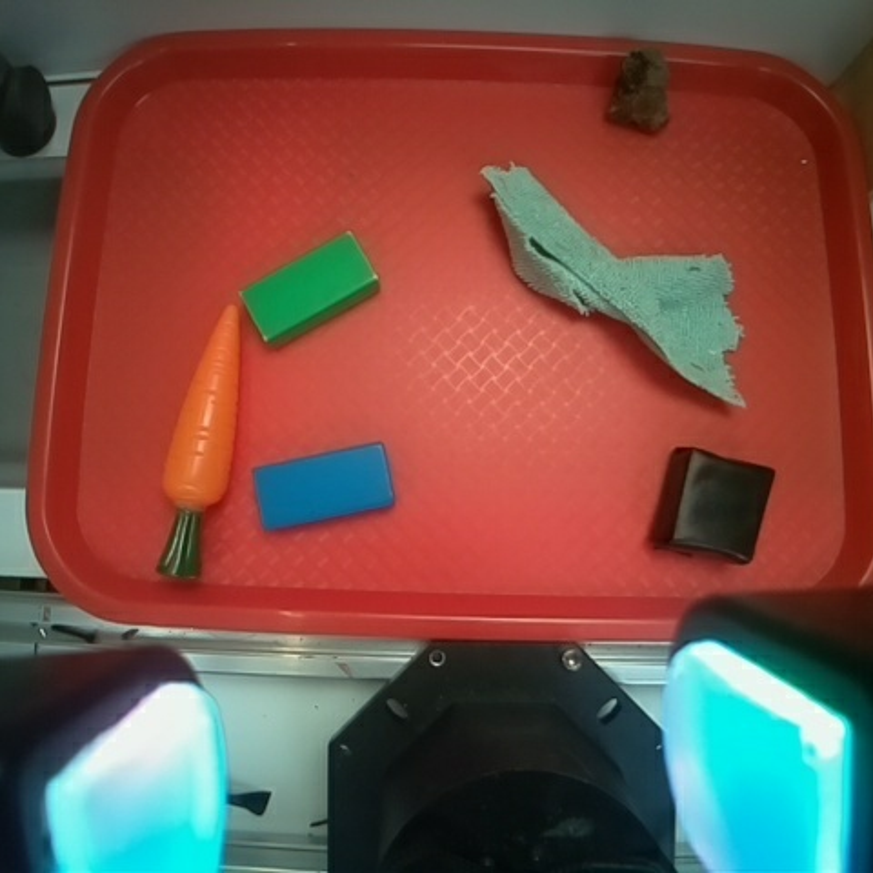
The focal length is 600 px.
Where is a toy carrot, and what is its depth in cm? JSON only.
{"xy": [200, 437], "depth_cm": 25.8}
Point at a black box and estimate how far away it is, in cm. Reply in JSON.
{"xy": [713, 502], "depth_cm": 25.9}
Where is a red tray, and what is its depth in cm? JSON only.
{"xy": [464, 601], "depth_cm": 26.3}
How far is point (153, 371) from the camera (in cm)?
27.9
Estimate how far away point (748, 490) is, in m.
0.260
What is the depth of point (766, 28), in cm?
27.6
